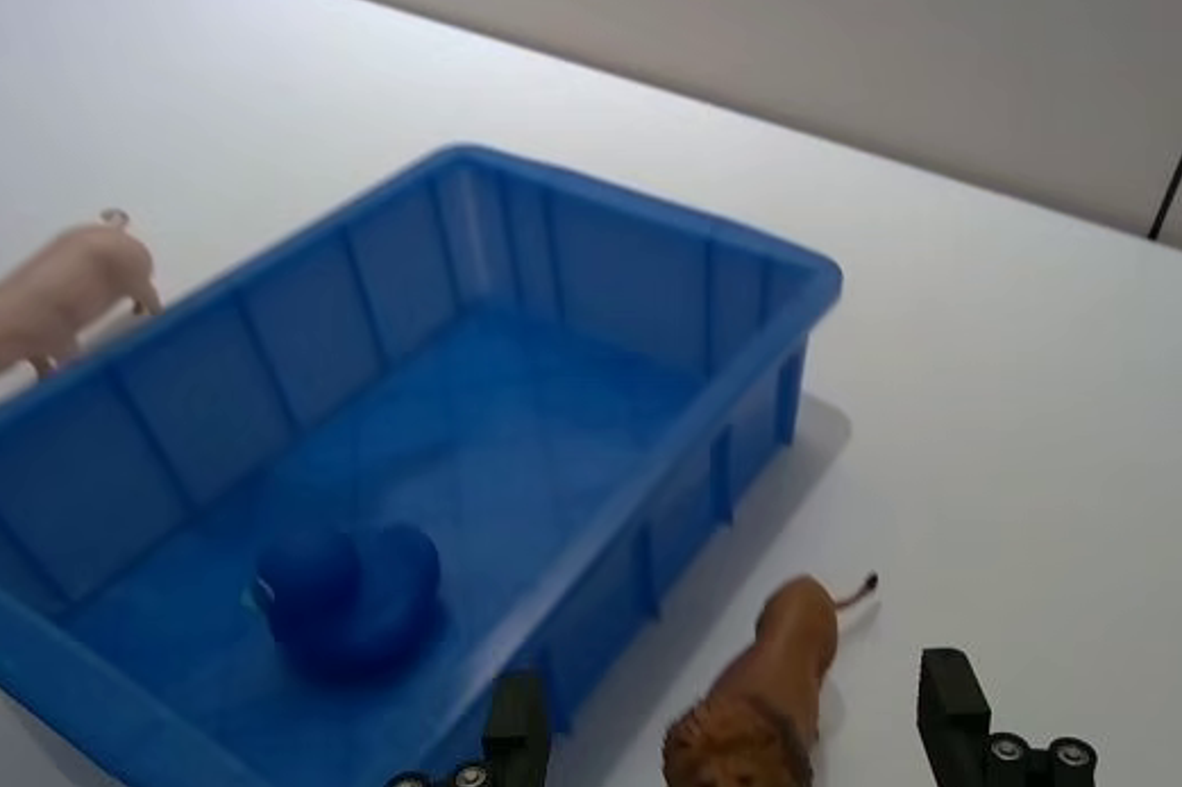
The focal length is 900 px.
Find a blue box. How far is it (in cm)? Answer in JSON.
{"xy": [525, 359], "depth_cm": 37.8}
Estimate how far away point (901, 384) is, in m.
0.380
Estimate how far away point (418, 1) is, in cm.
65.6
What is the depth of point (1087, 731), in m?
0.267
